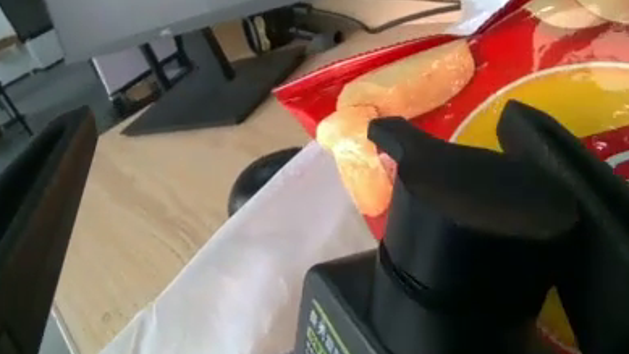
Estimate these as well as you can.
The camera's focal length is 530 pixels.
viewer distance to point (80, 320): 39.1 cm.
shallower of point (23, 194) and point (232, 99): Point (23, 194).
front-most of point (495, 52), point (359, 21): Point (495, 52).
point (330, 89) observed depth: 20.2 cm.
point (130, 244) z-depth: 45.7 cm.
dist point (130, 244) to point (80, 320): 8.4 cm.
